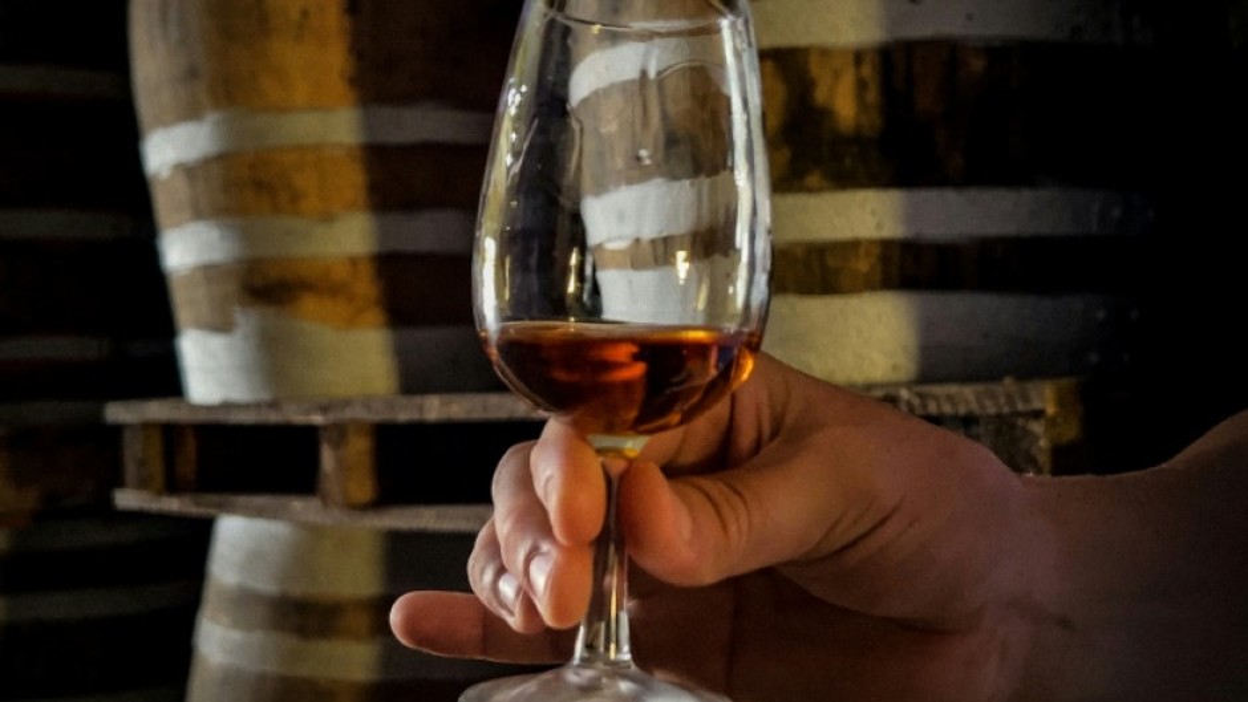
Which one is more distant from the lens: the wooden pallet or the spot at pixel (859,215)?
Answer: wooden pallet
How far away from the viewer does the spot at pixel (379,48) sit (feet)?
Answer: 7.6
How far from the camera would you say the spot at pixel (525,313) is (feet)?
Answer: 4.9
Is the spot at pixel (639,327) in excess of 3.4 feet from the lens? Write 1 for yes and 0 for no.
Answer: 1
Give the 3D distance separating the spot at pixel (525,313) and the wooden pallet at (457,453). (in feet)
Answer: 2.9
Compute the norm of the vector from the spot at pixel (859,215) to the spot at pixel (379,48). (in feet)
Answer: 2.2
